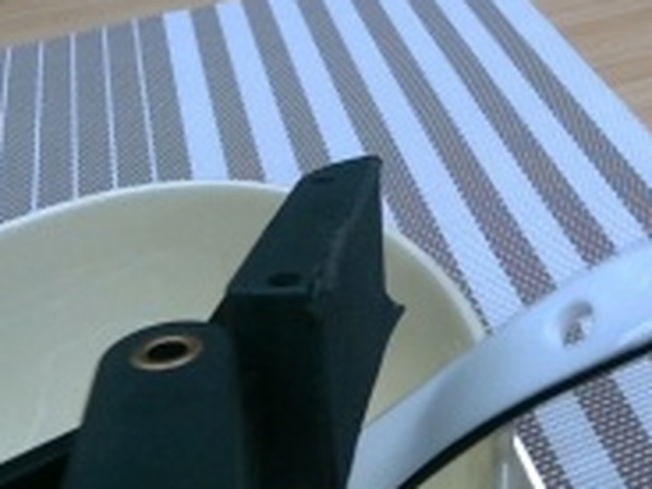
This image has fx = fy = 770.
Can you measure the point at (412, 122) to the point at (469, 473) (inches)? around 6.8 inches
Measured from the camera, is the point at (274, 426) farther than the point at (412, 122)? no
What's the depth of the point at (469, 473) in this frame (inches)? around 4.8 inches
How far apart, point to point, are the point at (274, 426) and the point at (533, 171) (inches)? around 7.2 inches
